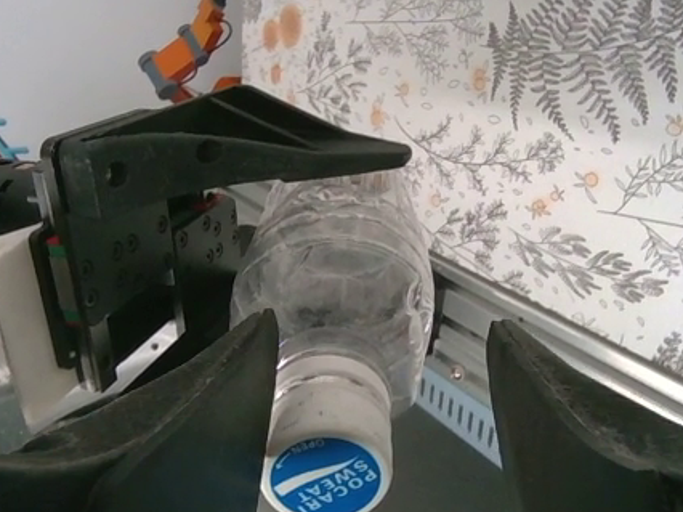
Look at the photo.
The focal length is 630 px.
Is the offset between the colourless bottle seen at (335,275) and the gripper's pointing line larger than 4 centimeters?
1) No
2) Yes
1)
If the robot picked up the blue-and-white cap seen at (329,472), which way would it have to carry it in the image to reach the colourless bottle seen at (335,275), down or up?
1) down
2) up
2)
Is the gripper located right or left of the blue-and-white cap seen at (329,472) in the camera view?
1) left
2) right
2)
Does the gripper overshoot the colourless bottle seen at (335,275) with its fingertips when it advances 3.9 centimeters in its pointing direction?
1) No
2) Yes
2)
